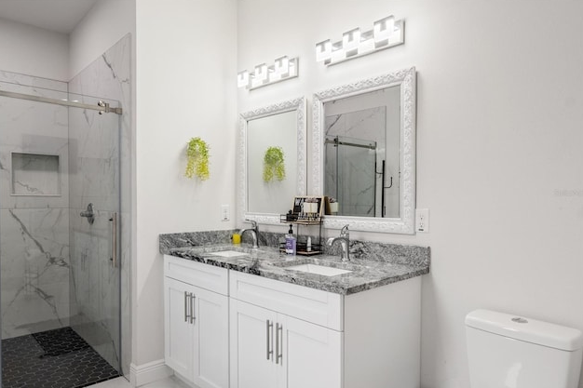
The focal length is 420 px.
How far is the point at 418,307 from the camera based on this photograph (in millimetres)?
2069

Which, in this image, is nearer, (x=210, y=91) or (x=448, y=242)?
(x=448, y=242)

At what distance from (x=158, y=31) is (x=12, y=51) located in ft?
5.59

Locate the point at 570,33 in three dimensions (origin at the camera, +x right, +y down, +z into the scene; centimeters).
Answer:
(109, -63, 163)

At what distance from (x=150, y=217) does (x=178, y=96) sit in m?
0.85

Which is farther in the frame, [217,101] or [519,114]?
[217,101]

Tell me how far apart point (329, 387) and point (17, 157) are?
7.12 ft

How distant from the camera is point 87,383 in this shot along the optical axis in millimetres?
2619

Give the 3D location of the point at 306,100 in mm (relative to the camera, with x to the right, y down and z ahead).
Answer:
(98, -602, 2653)

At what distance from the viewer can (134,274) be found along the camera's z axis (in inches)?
105

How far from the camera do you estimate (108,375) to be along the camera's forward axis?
2.74 meters

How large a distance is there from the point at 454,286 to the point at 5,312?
2.48 meters

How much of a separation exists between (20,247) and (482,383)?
2.56m

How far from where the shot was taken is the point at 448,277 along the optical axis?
1997 millimetres

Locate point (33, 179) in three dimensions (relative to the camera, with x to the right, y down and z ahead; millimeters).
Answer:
(-1559, -90, 2497)

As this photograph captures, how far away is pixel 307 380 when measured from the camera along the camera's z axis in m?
1.77

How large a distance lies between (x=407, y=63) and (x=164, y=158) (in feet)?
5.36

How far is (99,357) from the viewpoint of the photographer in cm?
284

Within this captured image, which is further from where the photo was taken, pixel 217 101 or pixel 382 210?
pixel 217 101

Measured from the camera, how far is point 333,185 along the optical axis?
8.19 ft

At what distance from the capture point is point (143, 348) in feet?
8.80

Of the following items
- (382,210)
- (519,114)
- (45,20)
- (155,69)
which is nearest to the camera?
(519,114)

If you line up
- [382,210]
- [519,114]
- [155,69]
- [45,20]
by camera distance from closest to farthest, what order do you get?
[519,114], [382,210], [155,69], [45,20]
